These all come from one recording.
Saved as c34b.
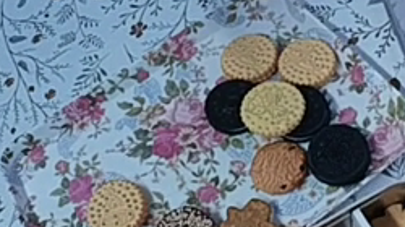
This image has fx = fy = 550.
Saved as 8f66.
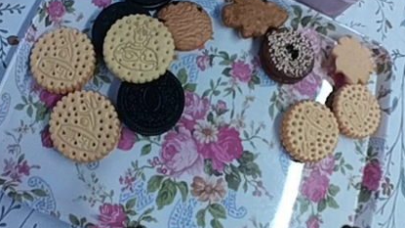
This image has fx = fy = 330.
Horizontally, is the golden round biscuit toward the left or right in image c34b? right
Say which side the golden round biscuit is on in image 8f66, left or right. left
